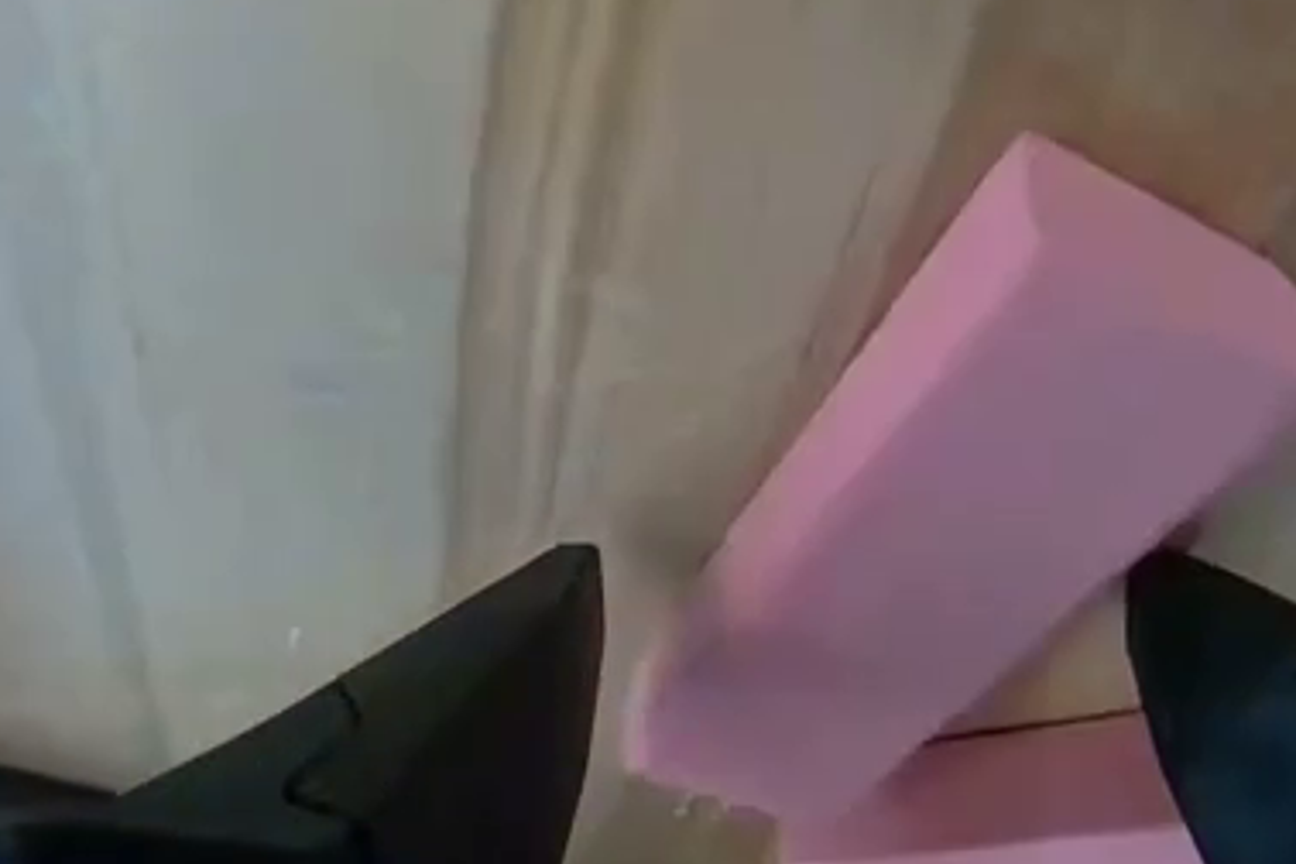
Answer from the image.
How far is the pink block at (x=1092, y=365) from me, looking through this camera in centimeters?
7.3
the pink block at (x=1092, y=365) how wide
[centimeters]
2.6
